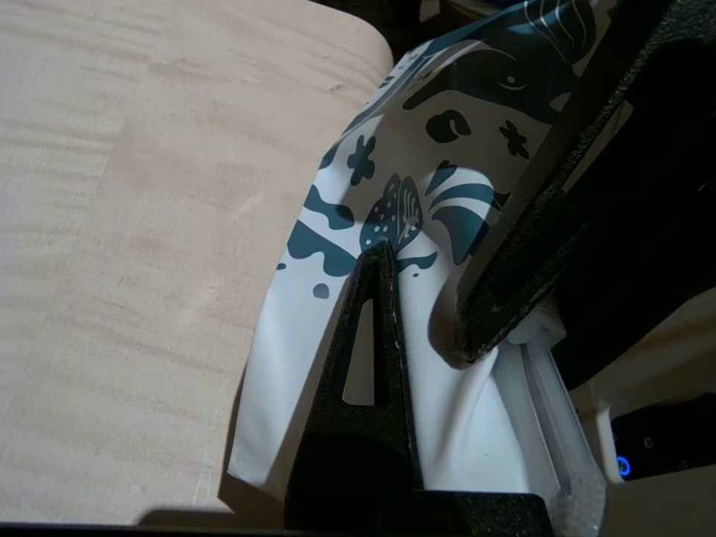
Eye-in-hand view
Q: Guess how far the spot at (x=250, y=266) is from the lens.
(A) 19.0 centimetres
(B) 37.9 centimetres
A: (A) 19.0 centimetres
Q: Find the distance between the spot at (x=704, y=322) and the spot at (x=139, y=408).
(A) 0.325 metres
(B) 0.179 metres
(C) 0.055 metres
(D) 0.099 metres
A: (A) 0.325 metres
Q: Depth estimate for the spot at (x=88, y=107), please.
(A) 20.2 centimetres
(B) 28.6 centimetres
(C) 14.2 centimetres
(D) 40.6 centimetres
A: (A) 20.2 centimetres
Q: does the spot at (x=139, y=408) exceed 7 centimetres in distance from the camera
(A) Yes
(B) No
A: (A) Yes
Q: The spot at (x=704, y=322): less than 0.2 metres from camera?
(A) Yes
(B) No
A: (B) No
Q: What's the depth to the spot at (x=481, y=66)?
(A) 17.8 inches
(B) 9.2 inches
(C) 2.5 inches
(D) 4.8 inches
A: (D) 4.8 inches
